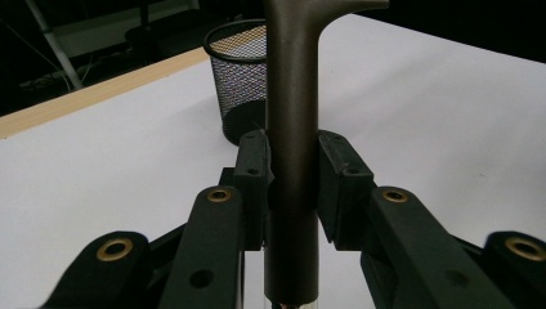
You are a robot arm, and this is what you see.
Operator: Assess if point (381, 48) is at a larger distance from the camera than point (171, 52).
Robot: No.
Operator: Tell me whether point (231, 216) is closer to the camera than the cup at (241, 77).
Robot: Yes.
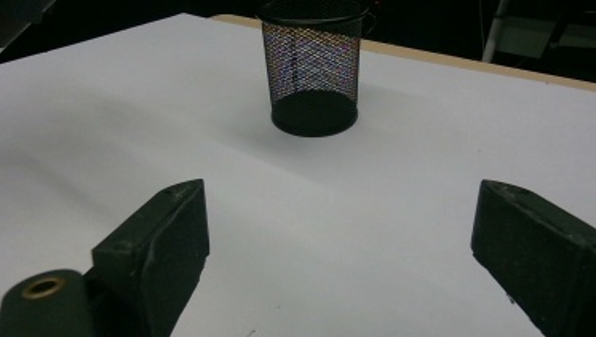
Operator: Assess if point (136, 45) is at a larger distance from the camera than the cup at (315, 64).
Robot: Yes.
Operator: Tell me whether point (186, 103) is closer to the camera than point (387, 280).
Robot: No.
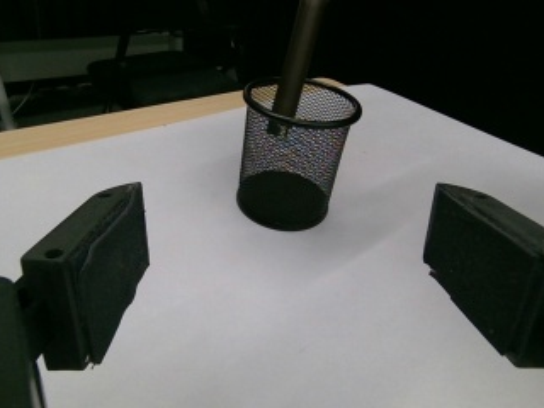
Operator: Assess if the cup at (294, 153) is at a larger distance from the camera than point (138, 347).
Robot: Yes.
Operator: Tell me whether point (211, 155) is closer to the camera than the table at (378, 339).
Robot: No.
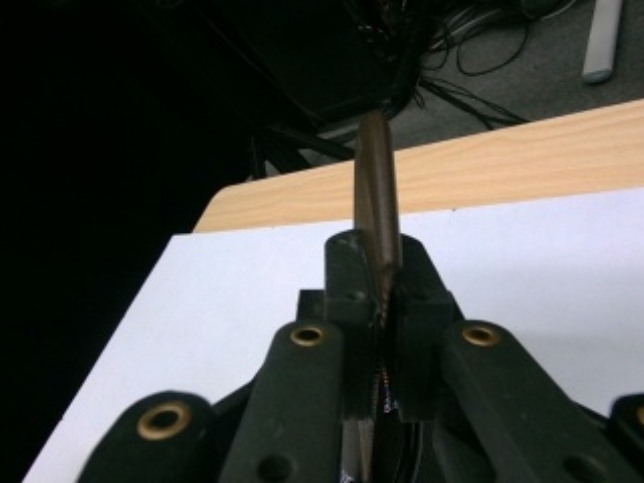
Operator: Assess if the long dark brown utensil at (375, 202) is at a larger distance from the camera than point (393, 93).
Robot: No.
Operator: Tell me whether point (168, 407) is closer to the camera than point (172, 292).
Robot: Yes.
